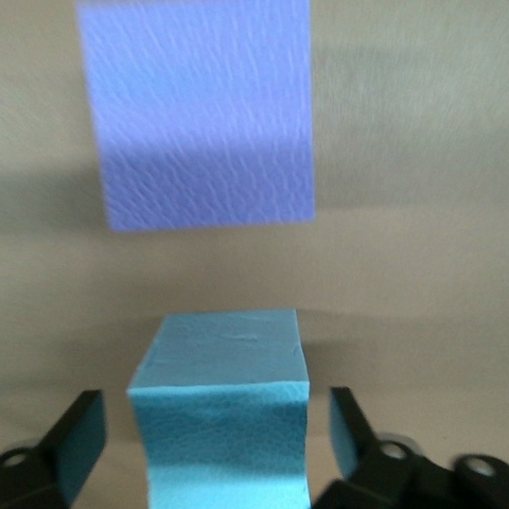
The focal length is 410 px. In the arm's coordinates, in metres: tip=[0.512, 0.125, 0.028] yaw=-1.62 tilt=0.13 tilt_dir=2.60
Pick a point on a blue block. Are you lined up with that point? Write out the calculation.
Blue block: pixel (217, 391)
Where the gripper would land: (218, 405)
Gap right in the picture: about 0.005 m
Gap up in the picture: about 0.026 m
Picture right, in the arm's axes = (cos(yaw), sin(yaw)) = (cos(-1.62), sin(-1.62)) = (-0.049, -0.999)
Picture up, in the arm's axes = (-sin(yaw), cos(yaw)) = (0.999, -0.049)
Move = gap right * picture right + gap up * picture up = 0.005 * (-0.049, -0.999) + 0.026 * (0.999, -0.049) = (0.026, -0.006) m
Goal = tip + move = (0.512, 0.125) + (0.026, -0.006) = (0.538, 0.119) m
Distance to move = sqrt(0.026^2 + (-0.006)^2) = 0.027 m
Lined up (within 0.02 m)? 0.027 >= 0.02, so no
